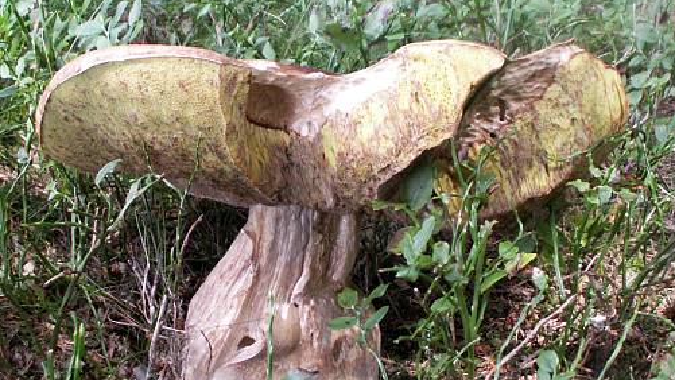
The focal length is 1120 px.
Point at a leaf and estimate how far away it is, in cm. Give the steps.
Location: (419, 183)
Endpoints: (412, 209), (426, 156)
Size in pixels = sqrt((426 - 412)**2 + (209 - 156)**2) = 55 px
Actual size ~ 2.1 cm
Depth = focal length * actual size / size in pixels = 1120 * 2.1 / 55 = 42.8 cm
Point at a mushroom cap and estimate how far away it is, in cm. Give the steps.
Location: (259, 117)
Endpoints: (37, 121), (461, 117)
Size in pixels = sqrt((461 - 37)**2 + (121 - 117)**2) = 424 px
Actual size ~ 15.3 cm
Depth = focal length * actual size / size in pixels = 1120 * 15.3 / 424 = 40.4 cm
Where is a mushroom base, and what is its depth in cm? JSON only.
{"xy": [297, 309], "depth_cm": 48.7}
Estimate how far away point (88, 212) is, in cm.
52.9
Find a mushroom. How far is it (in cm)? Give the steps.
Location: (315, 178)
Endpoints: (49, 154), (623, 101)
Size in pixels = sqrt((623 - 49)**2 + (154 - 101)**2) = 576 px
Actual size ~ 22.0 cm
Depth = focal length * actual size / size in pixels = 1120 * 22.0 / 576 = 42.8 cm
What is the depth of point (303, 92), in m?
0.428
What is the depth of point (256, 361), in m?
0.481
